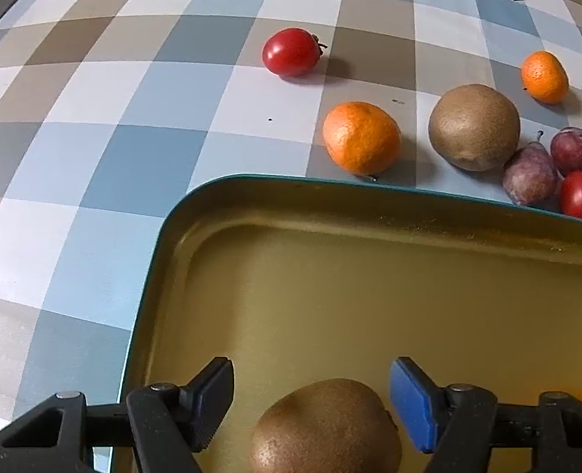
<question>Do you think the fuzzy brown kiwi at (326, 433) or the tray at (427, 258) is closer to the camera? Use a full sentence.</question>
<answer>Of the fuzzy brown kiwi at (326, 433) and the tray at (427, 258), the one in front from the camera's view is the fuzzy brown kiwi.</answer>
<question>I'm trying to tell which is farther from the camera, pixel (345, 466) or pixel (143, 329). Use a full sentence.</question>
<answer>Of the two, pixel (345, 466) and pixel (143, 329), the farther is pixel (143, 329).</answer>
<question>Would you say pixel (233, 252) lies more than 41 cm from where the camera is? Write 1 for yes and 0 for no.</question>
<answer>0</answer>
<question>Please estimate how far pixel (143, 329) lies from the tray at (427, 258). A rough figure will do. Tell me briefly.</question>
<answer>Straight-line distance, pixel (143, 329) to the tray at (427, 258): 15 cm.</answer>
